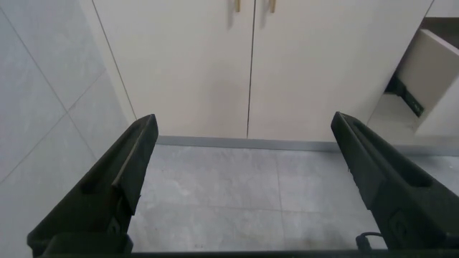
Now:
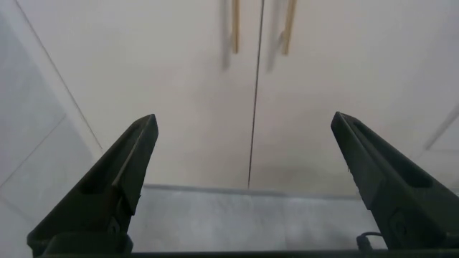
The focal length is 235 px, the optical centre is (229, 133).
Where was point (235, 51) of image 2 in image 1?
[237, 10]
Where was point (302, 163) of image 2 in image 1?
[289, 110]
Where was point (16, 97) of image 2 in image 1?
[79, 46]
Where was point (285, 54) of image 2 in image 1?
[273, 12]
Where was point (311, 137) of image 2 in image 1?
[295, 84]
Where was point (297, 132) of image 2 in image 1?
[284, 81]
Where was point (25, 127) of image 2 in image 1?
[83, 70]
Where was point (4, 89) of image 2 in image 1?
[73, 39]
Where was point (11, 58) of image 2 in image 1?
[77, 17]
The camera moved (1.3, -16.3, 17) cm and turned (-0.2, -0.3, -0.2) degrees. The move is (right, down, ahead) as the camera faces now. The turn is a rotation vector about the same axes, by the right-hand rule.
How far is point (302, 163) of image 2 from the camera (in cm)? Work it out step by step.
Match in image 1: (289, 110)
Lens distortion: small
With the camera's turn undone = (289, 110) rotated by (0.2, 0.3, 0.2) degrees = (290, 109)
Parallax in y = 109 − 163 = -54 px
Pixels from centre = 109 − 133 = -24 px
Depth = (focal length × move down − pixels from centre × move ahead) ÷ parallax = (235 × (-16.3) − (-24) × 17) ÷ (-54) = (-3830.5 − (-408)) ÷ (-54) = -3422.5 ÷ (-54) = 63.4 cm
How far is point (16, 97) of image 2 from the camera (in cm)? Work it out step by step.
Match in image 1: (79, 46)
Lens distortion: small
With the camera's turn undone = (79, 46) rotated by (0.2, 0.3, 0.2) degrees = (81, 45)
Parallax in x = 81 − 16 = 65 px
Pixels from centre = 81 − 229 = -148 px
Depth = (focal length × move right − pixels from centre × move ahead) ÷ parallax = (235 × 1.3 − (-148) × 17) ÷ 65 = (305.5 − (-2516)) ÷ 65 = 2821.5 ÷ 65 = 43.4 cm
